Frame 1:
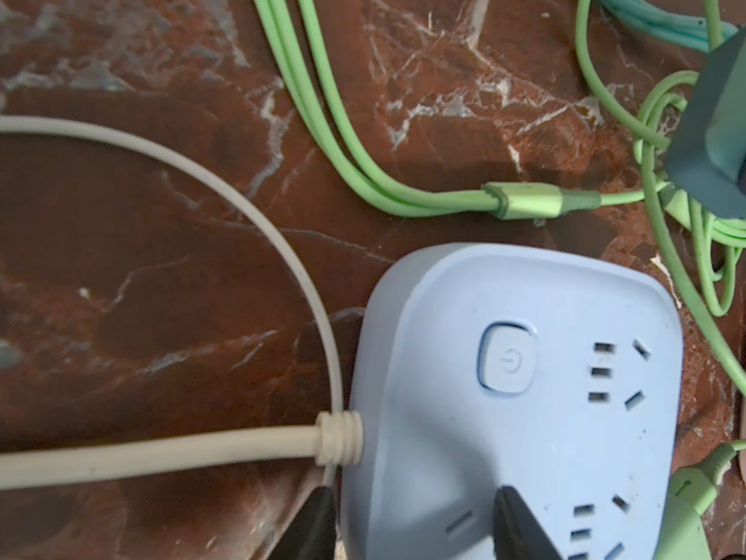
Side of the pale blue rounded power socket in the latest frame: right.
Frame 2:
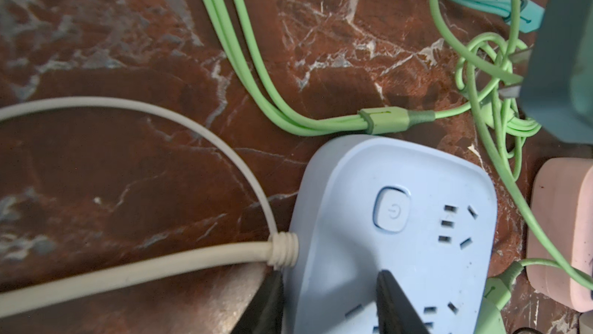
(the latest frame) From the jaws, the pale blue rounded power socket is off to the right as seen in the photo.
